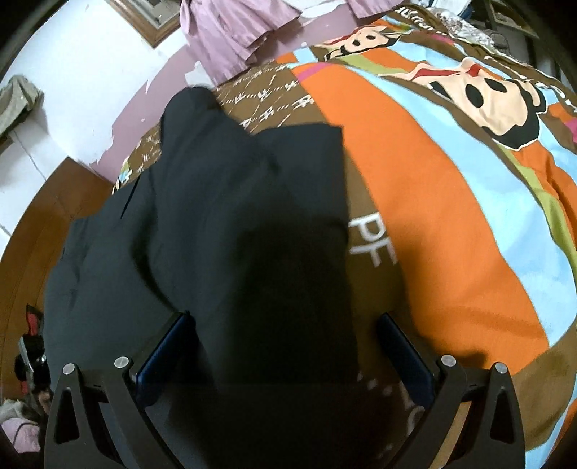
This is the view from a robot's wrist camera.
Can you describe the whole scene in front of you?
A dark, crumpled piece of fabric lies on a brightly coloured sheet with wavy orange, blue and brown bands and cartoon faces. Two black gripper fingers reach in from the bottom edge. Behind are a white and pinkish wall, some pink draped fabric and a brown wooden panel on the left.
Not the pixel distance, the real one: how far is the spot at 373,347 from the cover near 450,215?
The distance is about 93 millimetres.
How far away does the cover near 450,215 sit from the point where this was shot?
The camera is 109 millimetres from the cover near 450,215.
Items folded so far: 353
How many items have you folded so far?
I have folded 353 items so far.
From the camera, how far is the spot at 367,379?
92 millimetres, roughly.
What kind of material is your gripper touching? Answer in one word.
Fabric
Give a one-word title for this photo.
Laundry
